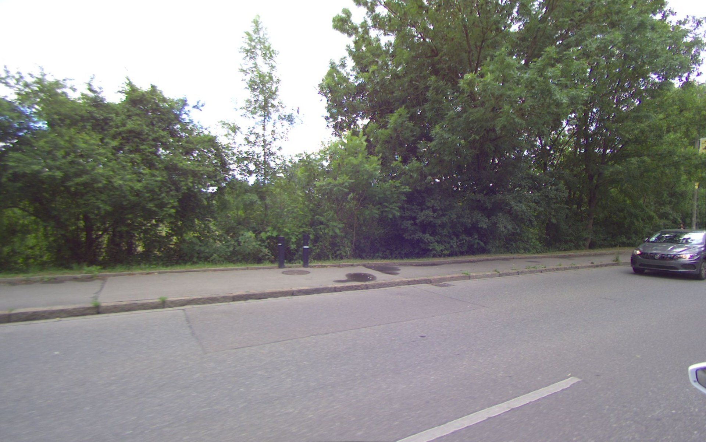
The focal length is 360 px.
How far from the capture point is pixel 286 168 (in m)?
12.1

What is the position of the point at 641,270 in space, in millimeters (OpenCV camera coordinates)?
(9439, 1471, 11981)

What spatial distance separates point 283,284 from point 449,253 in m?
8.49

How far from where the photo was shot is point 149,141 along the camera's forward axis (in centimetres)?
907

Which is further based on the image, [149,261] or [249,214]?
[249,214]

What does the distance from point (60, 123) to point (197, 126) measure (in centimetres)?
307

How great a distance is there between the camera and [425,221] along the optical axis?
13.9m

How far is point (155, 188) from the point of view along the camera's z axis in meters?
8.50

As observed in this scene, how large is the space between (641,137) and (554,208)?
20.3 feet

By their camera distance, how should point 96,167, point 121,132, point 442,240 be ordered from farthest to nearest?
point 442,240 > point 121,132 > point 96,167

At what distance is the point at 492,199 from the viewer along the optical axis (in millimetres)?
15389

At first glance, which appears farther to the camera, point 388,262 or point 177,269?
point 388,262

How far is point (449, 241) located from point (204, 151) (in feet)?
31.6

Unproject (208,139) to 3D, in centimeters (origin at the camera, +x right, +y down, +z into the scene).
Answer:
(-411, -226, 1009)

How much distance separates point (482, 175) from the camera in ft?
55.8

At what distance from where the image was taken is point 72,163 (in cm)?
771

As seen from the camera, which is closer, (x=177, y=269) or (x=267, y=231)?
(x=177, y=269)

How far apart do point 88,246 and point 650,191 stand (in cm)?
3568

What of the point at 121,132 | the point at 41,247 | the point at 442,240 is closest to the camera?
the point at 121,132

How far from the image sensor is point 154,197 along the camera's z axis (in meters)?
8.51

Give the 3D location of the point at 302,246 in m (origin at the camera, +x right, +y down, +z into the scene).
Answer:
(-1.47, 0.60, 9.99)

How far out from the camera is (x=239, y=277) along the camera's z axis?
794 centimetres

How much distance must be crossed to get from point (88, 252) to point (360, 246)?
27.9 feet
